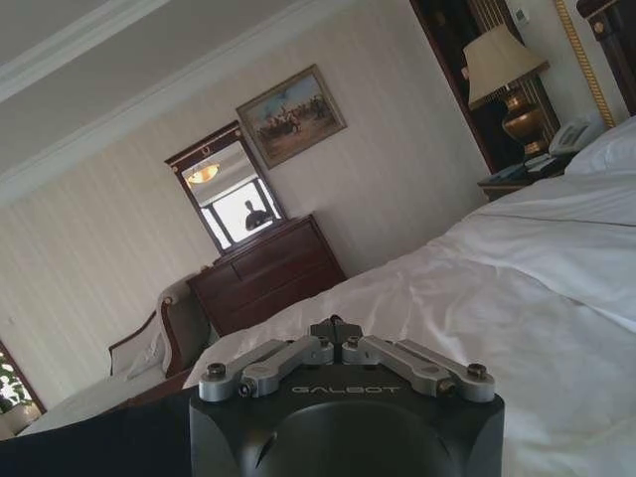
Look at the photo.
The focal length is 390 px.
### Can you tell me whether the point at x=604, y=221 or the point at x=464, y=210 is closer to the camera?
The point at x=604, y=221

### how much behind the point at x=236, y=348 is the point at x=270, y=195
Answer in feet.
Approx. 6.5 feet

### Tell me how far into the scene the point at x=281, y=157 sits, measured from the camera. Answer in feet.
Approx. 11.4 feet

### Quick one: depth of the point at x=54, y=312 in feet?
Approx. 12.2 feet

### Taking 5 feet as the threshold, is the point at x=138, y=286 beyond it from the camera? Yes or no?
Yes

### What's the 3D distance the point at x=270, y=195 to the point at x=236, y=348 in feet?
Approx. 7.1 feet

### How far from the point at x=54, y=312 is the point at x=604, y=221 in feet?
Approx. 14.1 feet

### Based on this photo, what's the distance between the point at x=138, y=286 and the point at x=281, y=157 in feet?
Approx. 6.0 feet

